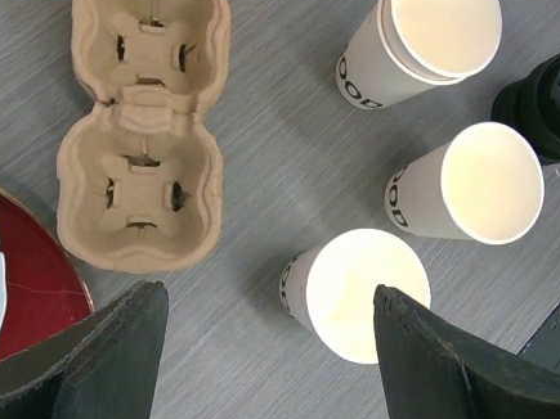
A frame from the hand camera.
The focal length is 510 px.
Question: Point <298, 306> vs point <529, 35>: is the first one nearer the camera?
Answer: yep

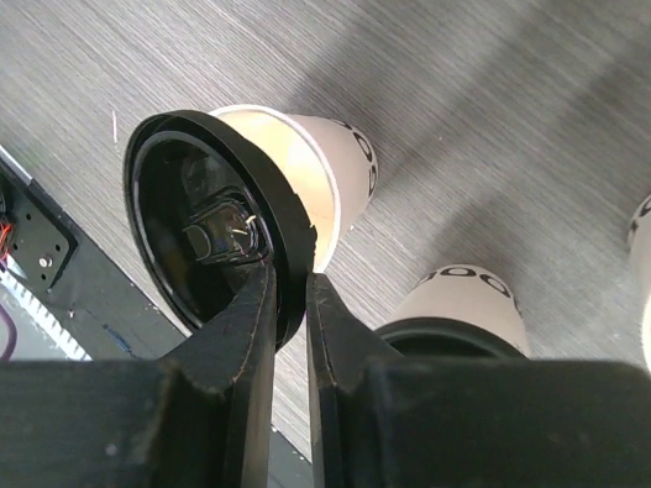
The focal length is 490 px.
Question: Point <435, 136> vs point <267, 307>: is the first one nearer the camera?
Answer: nope

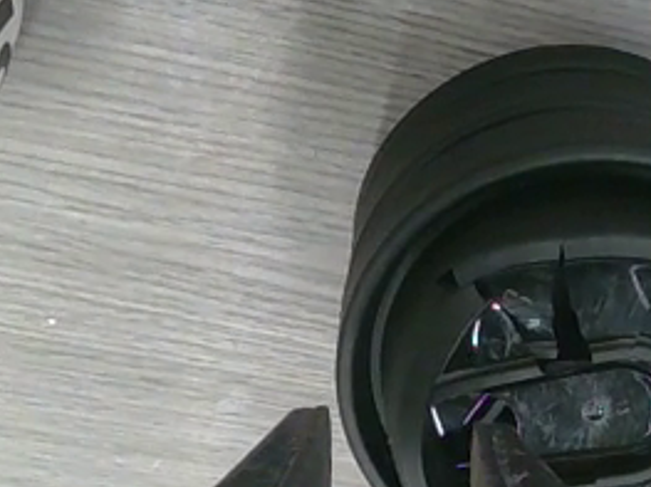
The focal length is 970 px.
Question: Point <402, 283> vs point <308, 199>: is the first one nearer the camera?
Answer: yep

